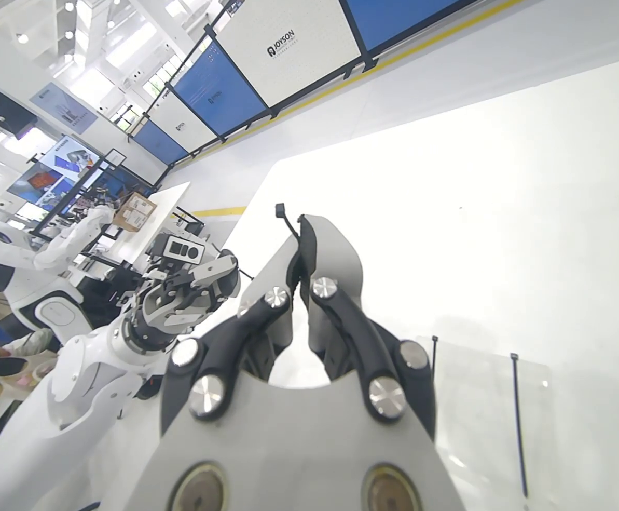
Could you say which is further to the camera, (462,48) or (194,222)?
(194,222)

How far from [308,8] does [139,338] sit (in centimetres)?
263.4

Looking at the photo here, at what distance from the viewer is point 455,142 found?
0.365 metres

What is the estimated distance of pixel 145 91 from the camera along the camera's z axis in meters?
4.045

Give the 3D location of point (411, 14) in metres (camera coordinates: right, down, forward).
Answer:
(0.767, -1.806, 1.623)

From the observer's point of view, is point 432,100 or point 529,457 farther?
point 432,100

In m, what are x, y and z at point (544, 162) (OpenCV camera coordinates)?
(0.287, -0.114, 0.282)

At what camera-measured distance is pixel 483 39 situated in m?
1.328

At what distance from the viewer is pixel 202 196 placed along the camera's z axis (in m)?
2.703

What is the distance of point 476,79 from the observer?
1.245 m

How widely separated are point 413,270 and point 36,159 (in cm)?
555.2

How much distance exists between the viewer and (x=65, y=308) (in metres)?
1.292

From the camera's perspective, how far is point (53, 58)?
3601mm

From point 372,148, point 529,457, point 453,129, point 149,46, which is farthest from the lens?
point 149,46

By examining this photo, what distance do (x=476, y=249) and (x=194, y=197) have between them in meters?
3.136

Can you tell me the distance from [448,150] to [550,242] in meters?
0.196

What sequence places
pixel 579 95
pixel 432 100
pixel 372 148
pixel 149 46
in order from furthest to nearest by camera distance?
pixel 149 46 → pixel 432 100 → pixel 372 148 → pixel 579 95

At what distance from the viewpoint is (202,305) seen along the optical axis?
0.276m

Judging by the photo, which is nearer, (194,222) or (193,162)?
(194,222)

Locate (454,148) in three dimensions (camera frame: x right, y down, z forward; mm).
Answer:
(230, -169, 360)

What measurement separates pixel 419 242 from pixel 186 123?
4000 mm

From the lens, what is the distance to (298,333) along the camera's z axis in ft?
1.240

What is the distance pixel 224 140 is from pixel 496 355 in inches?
150.74
